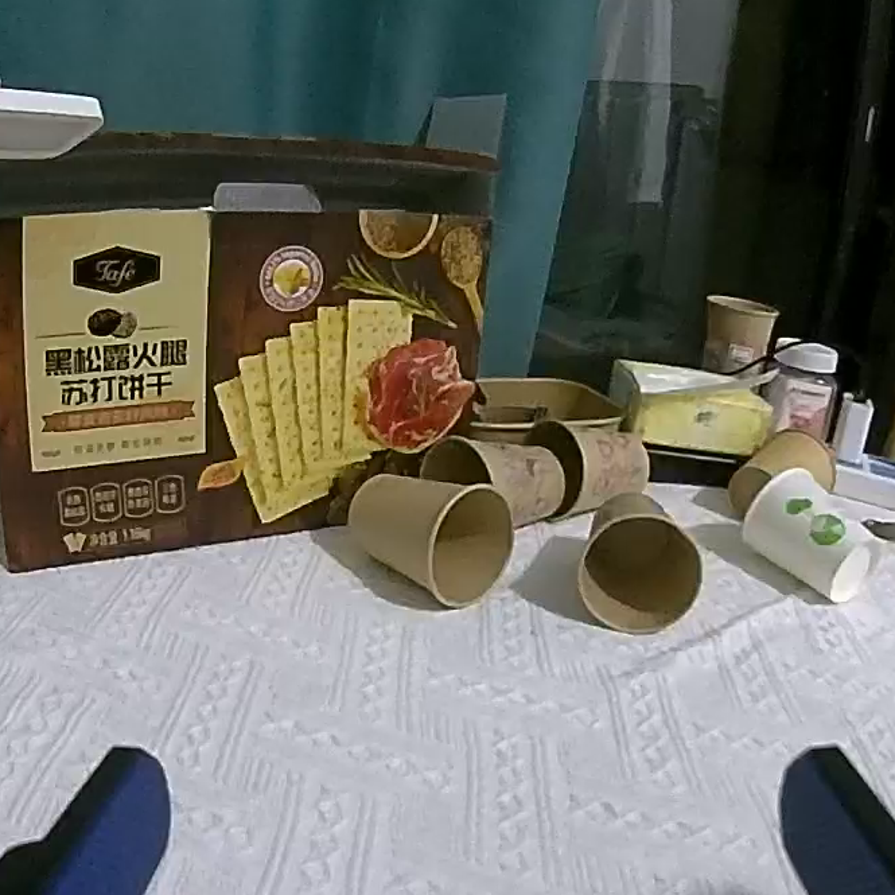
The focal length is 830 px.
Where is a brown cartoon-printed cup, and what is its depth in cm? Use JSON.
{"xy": [529, 474], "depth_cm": 56.8}
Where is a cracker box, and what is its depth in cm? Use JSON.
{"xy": [222, 327], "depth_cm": 47.1}
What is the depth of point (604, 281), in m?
1.531
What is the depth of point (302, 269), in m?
0.482
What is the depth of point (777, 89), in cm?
121.0
